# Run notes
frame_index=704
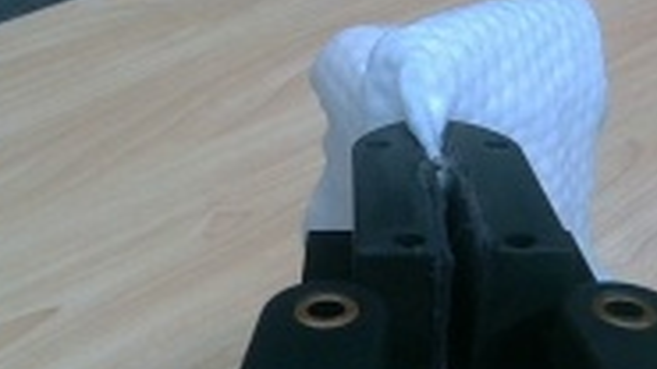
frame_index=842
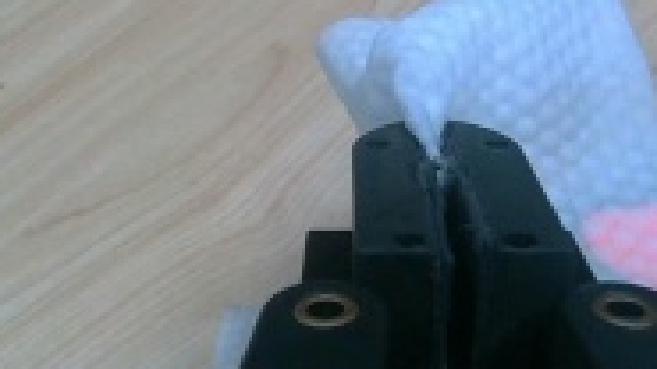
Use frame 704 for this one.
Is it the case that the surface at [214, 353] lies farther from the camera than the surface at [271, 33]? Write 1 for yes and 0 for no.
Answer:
0
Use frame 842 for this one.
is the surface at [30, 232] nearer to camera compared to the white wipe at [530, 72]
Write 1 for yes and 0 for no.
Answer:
0
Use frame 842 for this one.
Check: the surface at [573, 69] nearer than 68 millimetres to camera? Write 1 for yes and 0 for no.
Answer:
0
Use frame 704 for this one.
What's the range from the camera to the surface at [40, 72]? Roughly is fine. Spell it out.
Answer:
three hundred ninety-nine millimetres
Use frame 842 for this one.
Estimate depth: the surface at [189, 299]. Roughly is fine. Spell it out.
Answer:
two hundred eight millimetres
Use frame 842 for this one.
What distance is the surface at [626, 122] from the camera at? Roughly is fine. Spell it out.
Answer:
one hundred two millimetres
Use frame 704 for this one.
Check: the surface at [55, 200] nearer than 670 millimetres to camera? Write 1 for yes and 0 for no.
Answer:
1
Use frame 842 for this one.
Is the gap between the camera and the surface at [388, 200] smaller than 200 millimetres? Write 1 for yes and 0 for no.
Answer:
1
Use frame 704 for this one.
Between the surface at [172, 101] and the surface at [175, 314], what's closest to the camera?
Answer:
the surface at [175, 314]
